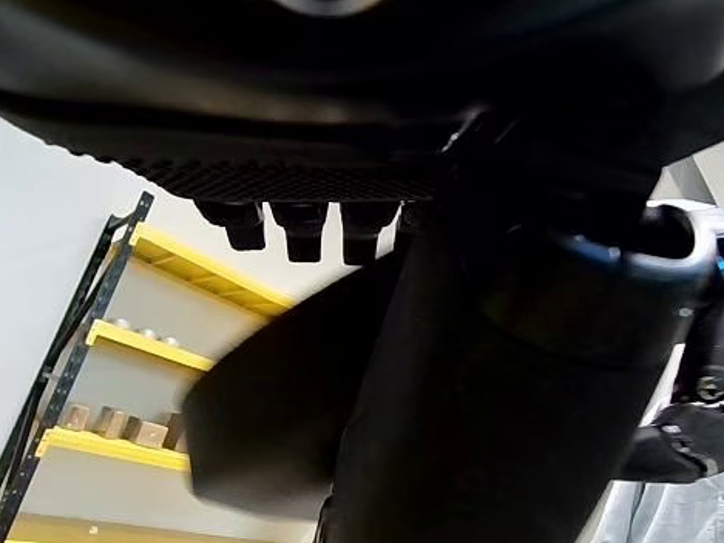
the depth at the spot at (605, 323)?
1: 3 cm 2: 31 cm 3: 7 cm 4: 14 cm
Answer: 3
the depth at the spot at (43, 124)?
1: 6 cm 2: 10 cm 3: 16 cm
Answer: 1
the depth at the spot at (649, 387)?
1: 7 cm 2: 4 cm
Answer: 1
